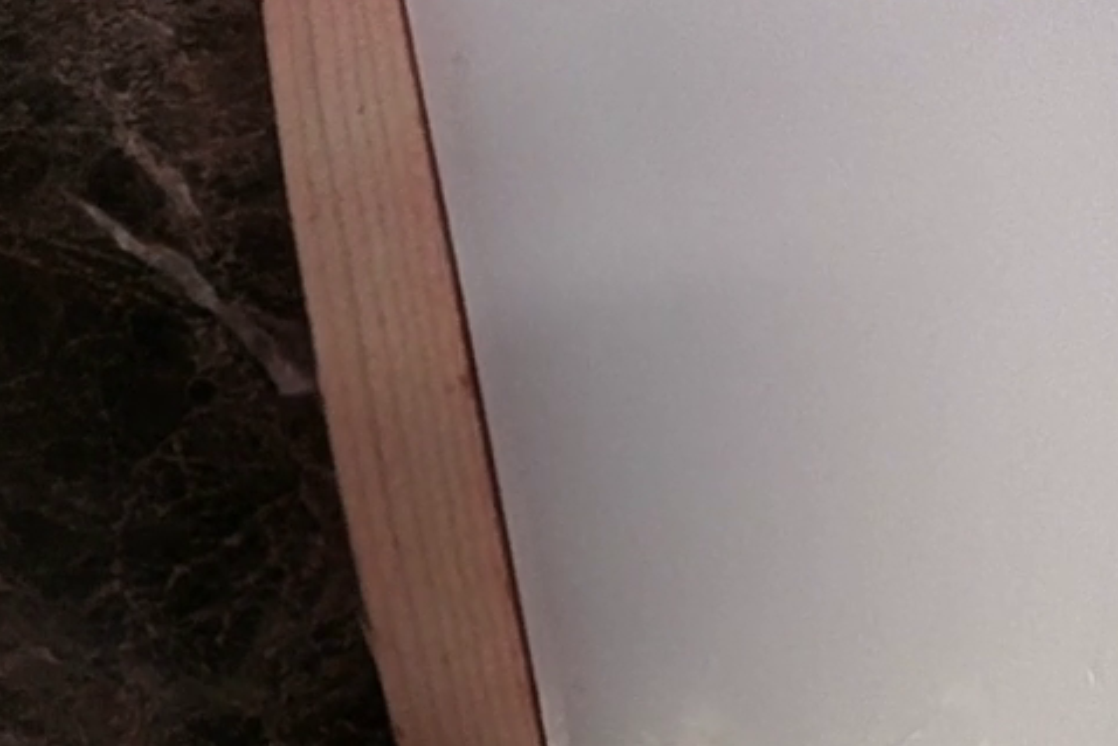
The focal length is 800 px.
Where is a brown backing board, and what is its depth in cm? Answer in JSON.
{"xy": [359, 160], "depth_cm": 8.3}
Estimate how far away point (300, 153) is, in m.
0.08
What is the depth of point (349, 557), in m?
0.10
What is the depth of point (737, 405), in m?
0.10
